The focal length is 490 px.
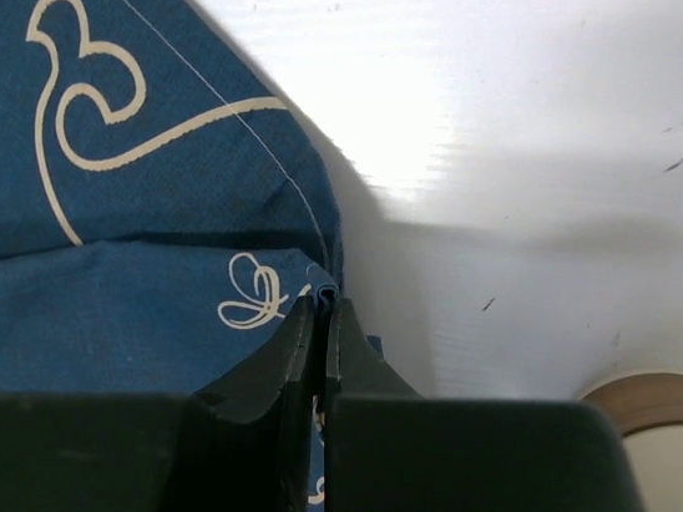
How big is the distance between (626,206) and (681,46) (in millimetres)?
51

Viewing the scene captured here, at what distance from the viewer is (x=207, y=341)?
20.3 centimetres

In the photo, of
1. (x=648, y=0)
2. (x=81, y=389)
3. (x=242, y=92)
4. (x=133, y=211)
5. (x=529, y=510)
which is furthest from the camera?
(x=81, y=389)

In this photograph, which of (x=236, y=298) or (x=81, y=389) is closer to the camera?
(x=236, y=298)

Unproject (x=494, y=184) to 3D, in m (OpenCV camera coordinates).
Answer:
(0.055, -0.025, 0.174)

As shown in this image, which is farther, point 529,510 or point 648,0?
point 648,0

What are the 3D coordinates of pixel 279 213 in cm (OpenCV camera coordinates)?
(-2.4, -1.6, 18.9)

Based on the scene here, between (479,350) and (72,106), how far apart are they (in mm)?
198

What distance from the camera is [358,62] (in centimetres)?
17.6

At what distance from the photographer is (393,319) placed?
197mm

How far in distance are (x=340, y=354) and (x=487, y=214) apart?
0.101m

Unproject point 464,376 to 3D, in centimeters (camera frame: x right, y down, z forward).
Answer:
(4.9, 4.8, 19.5)

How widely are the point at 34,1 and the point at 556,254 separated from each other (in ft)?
0.769

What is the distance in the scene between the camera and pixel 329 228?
0.611 feet

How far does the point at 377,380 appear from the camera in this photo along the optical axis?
3.34 inches

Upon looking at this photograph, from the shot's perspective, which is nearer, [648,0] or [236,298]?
[648,0]

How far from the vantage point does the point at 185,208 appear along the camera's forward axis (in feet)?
0.658

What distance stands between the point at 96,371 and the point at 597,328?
0.217m

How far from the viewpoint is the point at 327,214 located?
185mm

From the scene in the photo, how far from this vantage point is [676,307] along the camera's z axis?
0.167m

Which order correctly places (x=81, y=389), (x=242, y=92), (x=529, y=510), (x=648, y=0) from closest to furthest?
1. (x=529, y=510)
2. (x=648, y=0)
3. (x=242, y=92)
4. (x=81, y=389)

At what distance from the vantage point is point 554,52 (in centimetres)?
15.8

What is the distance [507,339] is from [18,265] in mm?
221
